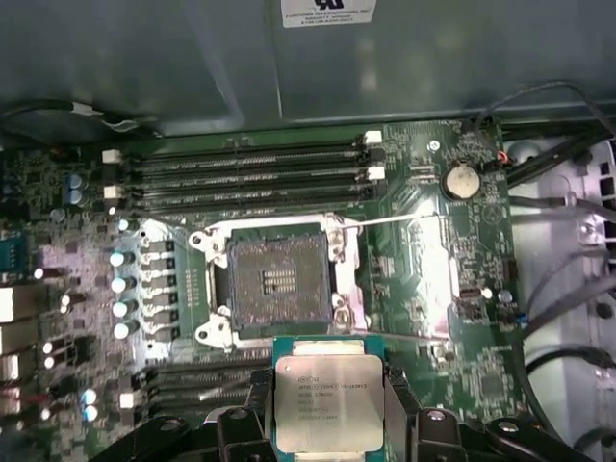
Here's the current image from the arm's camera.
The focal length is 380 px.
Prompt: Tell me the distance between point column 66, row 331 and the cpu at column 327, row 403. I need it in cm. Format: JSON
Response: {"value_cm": 16.6}

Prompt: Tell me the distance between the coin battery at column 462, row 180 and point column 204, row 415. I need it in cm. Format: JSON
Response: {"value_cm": 20.4}

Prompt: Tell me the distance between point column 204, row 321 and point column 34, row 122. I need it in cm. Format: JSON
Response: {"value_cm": 13.7}

